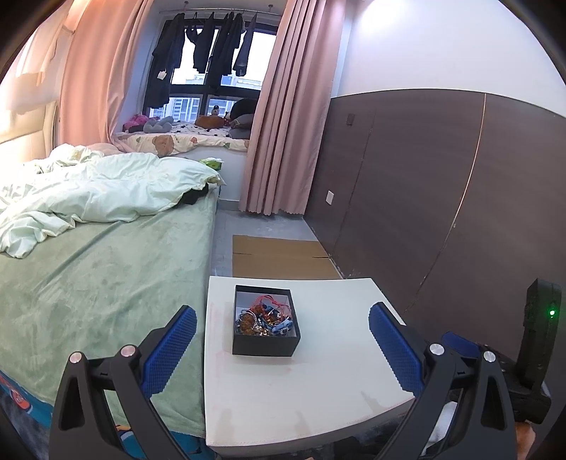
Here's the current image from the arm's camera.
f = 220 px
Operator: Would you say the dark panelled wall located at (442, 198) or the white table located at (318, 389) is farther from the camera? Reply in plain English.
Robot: In terms of distance to the camera, between the dark panelled wall located at (442, 198) and the white table located at (318, 389) the larger belongs to the dark panelled wall.
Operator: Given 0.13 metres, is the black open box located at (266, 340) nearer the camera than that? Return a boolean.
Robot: False
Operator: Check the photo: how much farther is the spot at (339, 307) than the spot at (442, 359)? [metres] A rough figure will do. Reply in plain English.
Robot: Compared with the spot at (442, 359), the spot at (339, 307) is farther from the lens by 0.42 metres.
